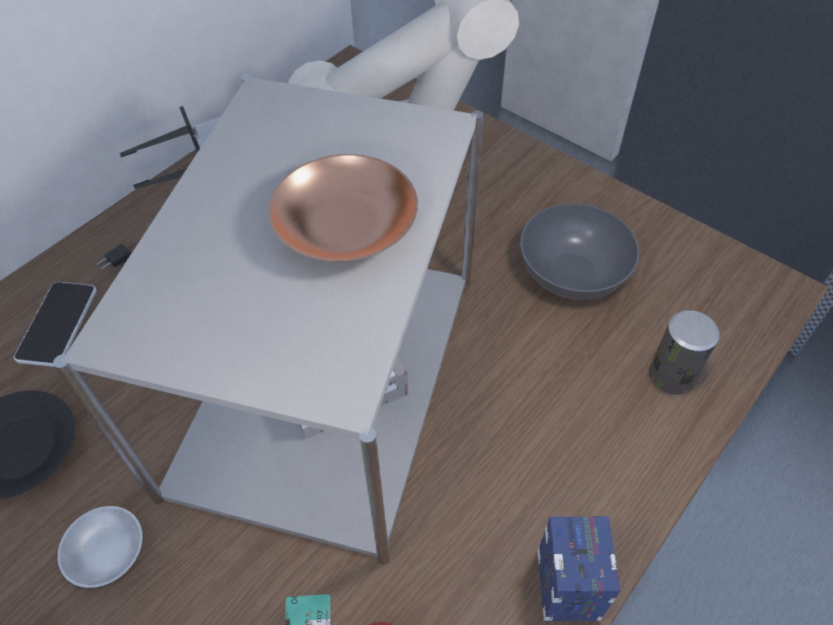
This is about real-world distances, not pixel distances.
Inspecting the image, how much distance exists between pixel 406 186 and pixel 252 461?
43.7 cm

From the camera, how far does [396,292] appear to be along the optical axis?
2.555 ft

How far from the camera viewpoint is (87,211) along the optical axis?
1.29 meters

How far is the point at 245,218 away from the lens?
33.21 inches

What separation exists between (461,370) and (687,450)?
331 mm

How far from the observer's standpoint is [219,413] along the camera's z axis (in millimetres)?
1060

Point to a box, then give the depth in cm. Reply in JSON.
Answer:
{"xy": [577, 569], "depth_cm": 82.1}

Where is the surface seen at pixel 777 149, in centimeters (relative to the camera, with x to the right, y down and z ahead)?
(113.4, -51.3, 237.7)

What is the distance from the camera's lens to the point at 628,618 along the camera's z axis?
1.54 metres

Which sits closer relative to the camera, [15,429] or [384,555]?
[384,555]

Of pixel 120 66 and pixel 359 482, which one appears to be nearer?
pixel 359 482

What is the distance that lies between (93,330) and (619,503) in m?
0.67

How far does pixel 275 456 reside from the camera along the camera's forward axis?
1.02 metres

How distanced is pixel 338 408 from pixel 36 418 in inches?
23.48

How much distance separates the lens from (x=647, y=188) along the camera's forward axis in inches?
89.72

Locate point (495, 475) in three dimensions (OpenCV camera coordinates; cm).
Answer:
(10.5, 21.9, 101.4)

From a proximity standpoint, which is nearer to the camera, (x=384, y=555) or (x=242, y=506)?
(x=384, y=555)

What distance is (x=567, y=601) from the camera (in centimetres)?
83.8
